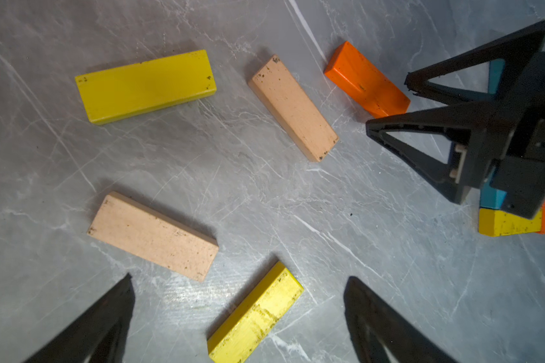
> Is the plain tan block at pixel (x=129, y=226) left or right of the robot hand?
left
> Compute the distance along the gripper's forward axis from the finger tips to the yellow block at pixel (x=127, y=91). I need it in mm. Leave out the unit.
93
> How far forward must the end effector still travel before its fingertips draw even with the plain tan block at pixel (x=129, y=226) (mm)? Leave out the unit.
58
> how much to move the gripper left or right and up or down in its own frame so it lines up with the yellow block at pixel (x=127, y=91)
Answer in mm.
left by 78, up by 65
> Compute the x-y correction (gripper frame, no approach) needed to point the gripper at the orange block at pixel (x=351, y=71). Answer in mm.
right by 99, up by 73
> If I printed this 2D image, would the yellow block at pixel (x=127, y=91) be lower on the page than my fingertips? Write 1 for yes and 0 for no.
0
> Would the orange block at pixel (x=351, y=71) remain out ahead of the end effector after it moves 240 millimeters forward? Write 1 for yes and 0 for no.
0
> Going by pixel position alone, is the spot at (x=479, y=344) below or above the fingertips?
below
